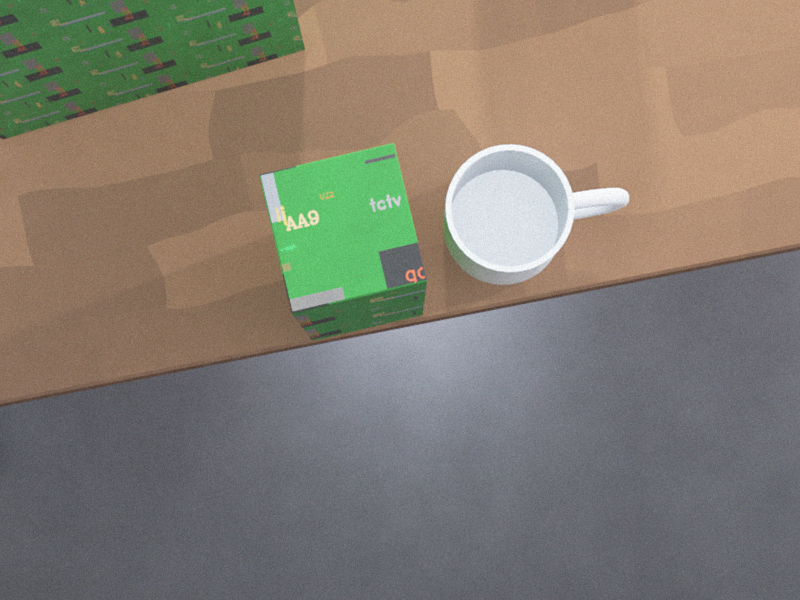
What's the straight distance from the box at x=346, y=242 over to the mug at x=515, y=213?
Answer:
9.2 inches
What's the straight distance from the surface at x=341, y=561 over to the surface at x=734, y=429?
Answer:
16.9 inches
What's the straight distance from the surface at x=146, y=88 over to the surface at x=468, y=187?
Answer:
8.1 inches
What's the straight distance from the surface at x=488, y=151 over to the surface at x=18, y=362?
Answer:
12.5 inches
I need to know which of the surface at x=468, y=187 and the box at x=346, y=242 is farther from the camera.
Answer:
The surface at x=468, y=187
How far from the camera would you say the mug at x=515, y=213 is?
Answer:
43.7 inches
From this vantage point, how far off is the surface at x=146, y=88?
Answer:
43.3 inches
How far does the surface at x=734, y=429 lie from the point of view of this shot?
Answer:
73.9 inches
